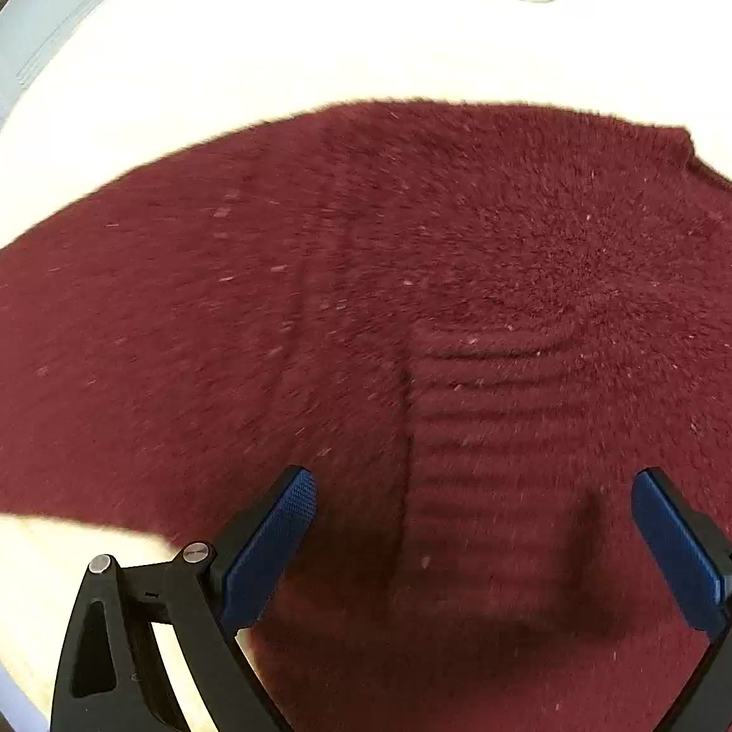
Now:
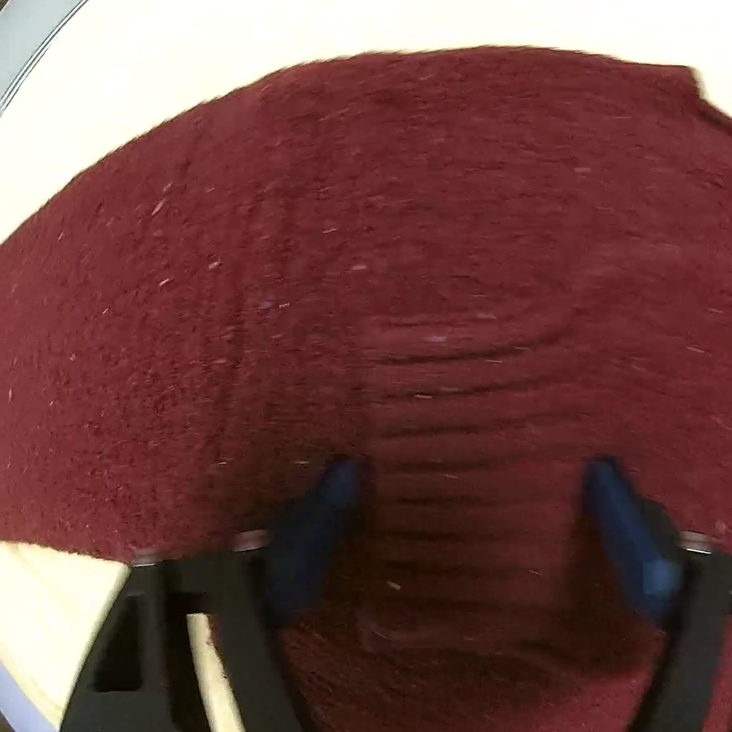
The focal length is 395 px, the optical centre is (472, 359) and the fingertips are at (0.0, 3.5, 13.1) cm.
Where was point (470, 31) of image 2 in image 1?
[498, 78]
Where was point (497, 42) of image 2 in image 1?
[526, 100]
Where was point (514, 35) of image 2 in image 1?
[539, 92]
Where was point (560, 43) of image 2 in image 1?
[578, 102]
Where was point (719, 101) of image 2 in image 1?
[708, 156]
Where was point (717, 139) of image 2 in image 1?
[702, 192]
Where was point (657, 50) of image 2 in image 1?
[659, 110]
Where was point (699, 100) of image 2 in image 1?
[688, 158]
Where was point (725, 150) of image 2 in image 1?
[708, 202]
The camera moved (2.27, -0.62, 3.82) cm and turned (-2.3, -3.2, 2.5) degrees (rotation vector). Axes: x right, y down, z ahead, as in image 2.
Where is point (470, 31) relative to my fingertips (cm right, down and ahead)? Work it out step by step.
Same point in image 1: (498, 78)
Lens distortion: too large to triangulate
Depth ≈ 14.5 cm
Right of the camera ≈ -0.1 cm
Down from the camera ≈ -16.2 cm
From the fingertips = (right, down, depth) - fingertips = (-0.1, -16.2, 14.5) - (0.0, 3.5, 13.1) = (-0.1, -19.7, 1.4) cm
If I closed now, would that point be between the fingertips? no
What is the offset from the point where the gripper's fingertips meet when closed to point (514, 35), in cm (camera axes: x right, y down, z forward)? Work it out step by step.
Same point in image 1: (539, 92)
Lens distortion: large, but it mostly cancels out here
With the camera's turn undone = (539, 92) rotated by (2.3, 3.2, -2.5) degrees = (552, 62)
Disparity in x = 552 - 514 = 38 px
Pixels from centre = 552 - 472 = 80 px
Depth = (focal length · move right - pixels from centre · move ahead) / disparity = (395 · 2.27 - 80 · 3.82) / 38 = (896.65 - 305.6) / 38 = 591.05 / 38 = 15.6 cm
Right of the camera ≈ 2.2 cm
Down from the camera ≈ -17.2 cm
From the fingertips = (right, down, depth) - fingertips = (2.2, -17.2, 15.6) - (0.0, 3.5, 13.1) = (2.2, -20.7, 2.5) cm
If I closed now, would that point be between the fingertips? no
